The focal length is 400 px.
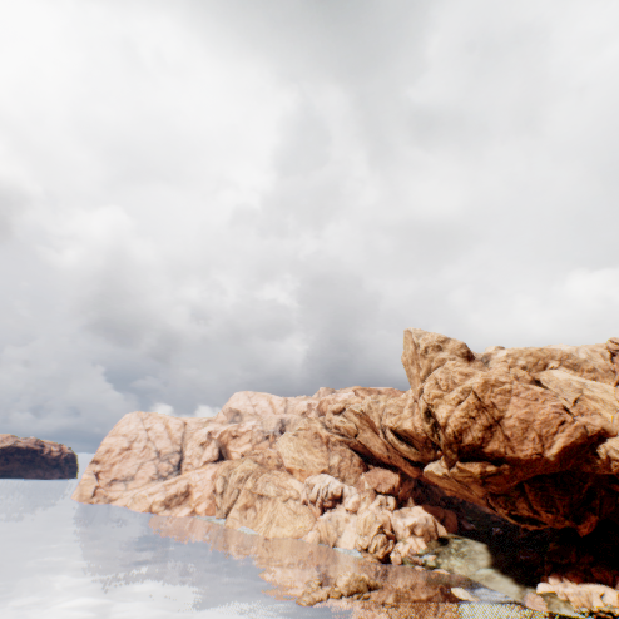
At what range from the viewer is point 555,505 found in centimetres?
6022

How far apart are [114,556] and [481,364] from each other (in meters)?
71.3

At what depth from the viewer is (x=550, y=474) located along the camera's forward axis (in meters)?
61.6

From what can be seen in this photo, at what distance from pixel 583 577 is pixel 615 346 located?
38994mm

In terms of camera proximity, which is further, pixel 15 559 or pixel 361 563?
pixel 361 563

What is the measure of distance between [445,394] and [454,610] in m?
29.6

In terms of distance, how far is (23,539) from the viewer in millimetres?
69823

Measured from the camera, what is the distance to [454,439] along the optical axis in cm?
5987

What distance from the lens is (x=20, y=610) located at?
4251 centimetres

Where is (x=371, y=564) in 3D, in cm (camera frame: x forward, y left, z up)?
(7367, -1169, -4818)

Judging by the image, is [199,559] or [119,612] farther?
[199,559]

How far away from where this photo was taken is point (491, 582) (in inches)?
2648

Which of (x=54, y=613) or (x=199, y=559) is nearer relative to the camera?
(x=54, y=613)

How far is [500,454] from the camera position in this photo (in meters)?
57.5

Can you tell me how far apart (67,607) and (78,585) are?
7.25 m

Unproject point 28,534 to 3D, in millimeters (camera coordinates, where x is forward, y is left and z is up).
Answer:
(73477, 52327, -42297)

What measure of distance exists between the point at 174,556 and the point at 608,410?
73785mm

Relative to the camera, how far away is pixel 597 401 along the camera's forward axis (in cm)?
6107

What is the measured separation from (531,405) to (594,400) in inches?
469

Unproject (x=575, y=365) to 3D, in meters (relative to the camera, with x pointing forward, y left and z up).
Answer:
(69.37, -46.34, -10.08)

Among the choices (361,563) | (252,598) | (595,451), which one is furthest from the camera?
(361,563)

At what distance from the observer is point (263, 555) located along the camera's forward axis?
73.1m

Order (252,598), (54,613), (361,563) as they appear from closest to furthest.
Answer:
(54,613)
(252,598)
(361,563)
